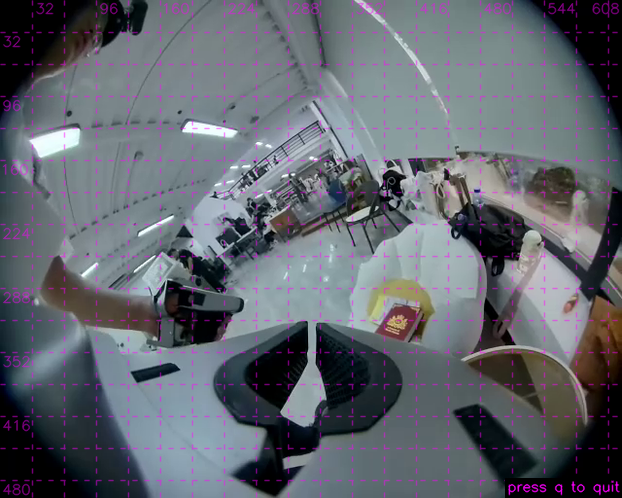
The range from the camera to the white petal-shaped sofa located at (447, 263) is 0.5 m.
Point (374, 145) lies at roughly 1.9 m from the camera.
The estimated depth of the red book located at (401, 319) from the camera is 0.6 m.
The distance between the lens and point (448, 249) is 0.5 m.
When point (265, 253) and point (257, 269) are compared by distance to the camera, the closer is point (257, 269).
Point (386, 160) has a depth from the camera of 1.8 m.
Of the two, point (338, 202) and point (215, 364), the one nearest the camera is point (215, 364).
